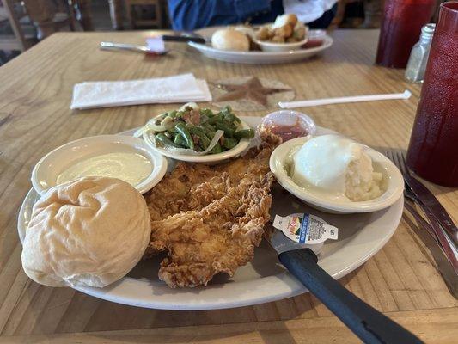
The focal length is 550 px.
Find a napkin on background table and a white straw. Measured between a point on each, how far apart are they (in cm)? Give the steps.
Napkin on background table: pixel (140, 92), depth ≈ 69.6 cm
White straw: pixel (345, 100), depth ≈ 69.2 cm
Gap in the image plane ≈ 25.9 cm
Depth gap = 69.6 - 69.2 = 0.4 cm
Straight-line distance = √(gap in the image plane² + depth gap²) = √(25.9² + 0.4²) = 25.9 cm
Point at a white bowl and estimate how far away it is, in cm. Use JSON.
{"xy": [90, 150], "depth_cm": 51.2}
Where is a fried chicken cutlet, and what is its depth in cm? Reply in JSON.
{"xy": [209, 217], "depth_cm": 41.2}
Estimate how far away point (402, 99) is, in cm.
70.0
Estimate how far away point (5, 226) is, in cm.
44.9
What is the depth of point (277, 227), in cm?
40.6
